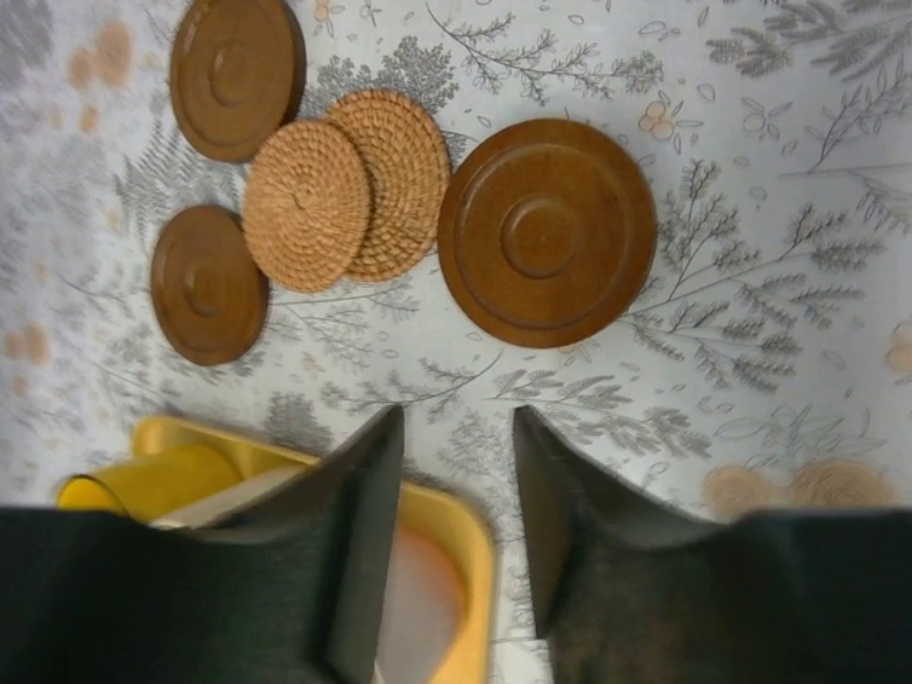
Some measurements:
Operator: Is the woven coaster at (x=305, y=214) left or right of the robot hand?
Robot: left
Operator: Along the approach axis only, how far from the fingertips to the woven coaster at (x=305, y=214)?
Robot: 18.9 centimeters
Operator: fingertips to the dark brown coaster at (x=238, y=67), forward component along the approach axis only?
Robot: 27.4 centimeters
Operator: what sideways move puts the gripper in line with the dark brown coaster at (x=238, y=67)?
Robot: 13.9 centimeters left
